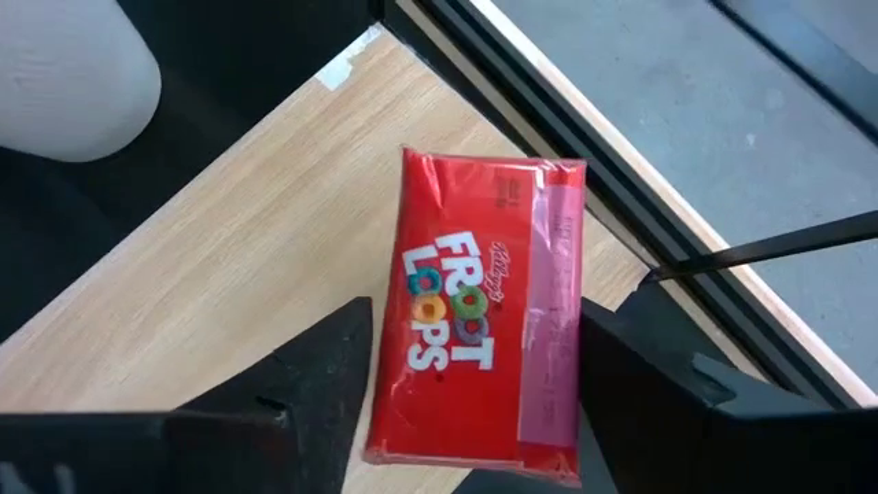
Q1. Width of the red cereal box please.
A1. 4.2 cm

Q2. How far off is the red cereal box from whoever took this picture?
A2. 9.3 cm

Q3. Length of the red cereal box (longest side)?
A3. 6.8 cm

